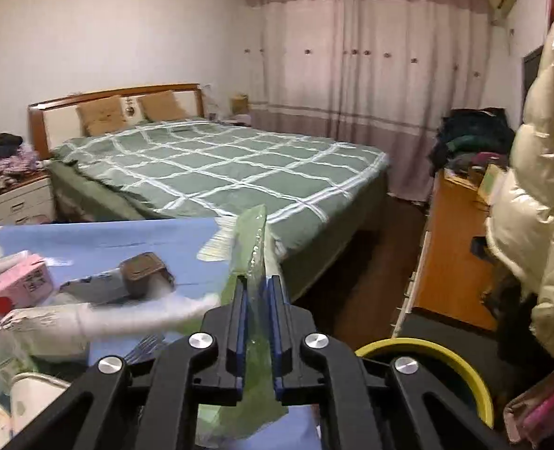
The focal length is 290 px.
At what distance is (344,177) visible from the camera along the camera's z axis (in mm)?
1446

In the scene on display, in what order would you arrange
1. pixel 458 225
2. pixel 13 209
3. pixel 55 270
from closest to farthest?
pixel 55 270
pixel 458 225
pixel 13 209

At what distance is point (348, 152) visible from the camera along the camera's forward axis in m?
1.934

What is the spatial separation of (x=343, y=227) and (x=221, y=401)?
1.402m

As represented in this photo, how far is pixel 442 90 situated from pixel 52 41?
11.819 feet

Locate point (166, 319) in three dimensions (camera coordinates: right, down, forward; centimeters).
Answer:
(-12.8, 11.3, 31.1)

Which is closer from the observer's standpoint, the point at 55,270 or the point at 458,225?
the point at 55,270

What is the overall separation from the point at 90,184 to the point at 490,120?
2.977m

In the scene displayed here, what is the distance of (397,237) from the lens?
7.321 ft

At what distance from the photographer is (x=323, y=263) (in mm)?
1304

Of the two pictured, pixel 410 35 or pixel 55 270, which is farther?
pixel 410 35

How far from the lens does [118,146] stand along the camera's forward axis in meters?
1.875

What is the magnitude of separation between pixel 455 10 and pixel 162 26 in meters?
3.024

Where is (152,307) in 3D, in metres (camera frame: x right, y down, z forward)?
(-0.154, 0.105, 0.327)

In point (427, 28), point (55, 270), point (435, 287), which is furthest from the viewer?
point (427, 28)

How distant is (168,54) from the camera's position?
2523 mm

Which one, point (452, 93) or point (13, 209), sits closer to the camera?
point (13, 209)

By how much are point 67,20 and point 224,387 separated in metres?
2.914

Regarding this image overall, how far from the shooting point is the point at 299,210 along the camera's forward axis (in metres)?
1.055

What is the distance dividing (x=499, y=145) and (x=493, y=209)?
181.5 centimetres

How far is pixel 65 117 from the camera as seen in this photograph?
1819 mm

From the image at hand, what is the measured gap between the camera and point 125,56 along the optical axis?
2.145m

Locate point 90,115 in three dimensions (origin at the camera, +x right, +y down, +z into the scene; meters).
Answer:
(-1.551, -0.918, 1.931)
